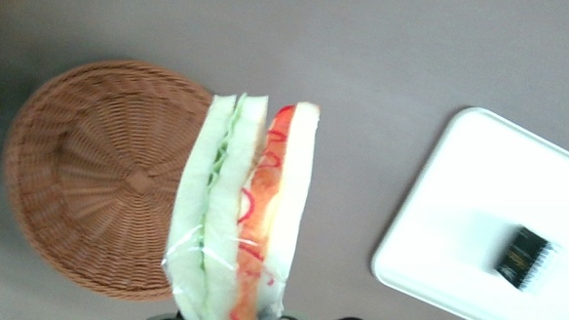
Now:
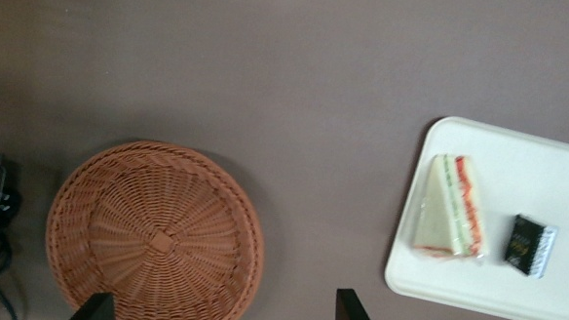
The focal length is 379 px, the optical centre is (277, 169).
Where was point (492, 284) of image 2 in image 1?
[478, 290]
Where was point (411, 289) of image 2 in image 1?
[396, 280]
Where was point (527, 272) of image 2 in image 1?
[518, 285]
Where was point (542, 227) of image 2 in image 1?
[544, 242]
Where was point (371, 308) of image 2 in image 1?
[350, 293]
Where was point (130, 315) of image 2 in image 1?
[90, 255]
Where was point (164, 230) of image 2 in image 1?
[145, 169]
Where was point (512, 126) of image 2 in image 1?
[540, 131]
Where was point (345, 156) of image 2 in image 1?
[360, 127]
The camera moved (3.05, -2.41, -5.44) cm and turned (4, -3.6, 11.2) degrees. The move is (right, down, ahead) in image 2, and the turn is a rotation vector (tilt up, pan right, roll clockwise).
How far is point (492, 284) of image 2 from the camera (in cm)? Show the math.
Match in image 1: (478, 290)
Lens distortion: small
Corrected for the turn = (478, 290) rotated by (-4, 3.6, -11.2) degrees = (538, 278)
Disparity in x = 538 - 492 = 46 px
Pixels from centre = 538 - 277 = 261 px
Depth = (focal length * move right - pixels from centre * move ahead) / disparity = (379 * 3.05 - 261 * (-5.44)) / 46 = (1155.95 - (-1419.84)) / 46 = 2575.79 / 46 = 56.0 cm
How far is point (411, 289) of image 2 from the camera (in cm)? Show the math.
Match in image 1: (396, 280)
Lens distortion: small
Corrected for the turn = (396, 280) rotated by (-4, 3.6, -11.2) degrees = (449, 283)
Disparity in x = 449 - 411 = 38 px
Pixels from centre = 449 - 277 = 172 px
Depth = (focal length * move right - pixels from centre * move ahead) / disparity = (379 * 3.05 - 172 * (-5.44)) / 38 = (1155.95 - (-935.68)) / 38 = 2091.63 / 38 = 55.0 cm
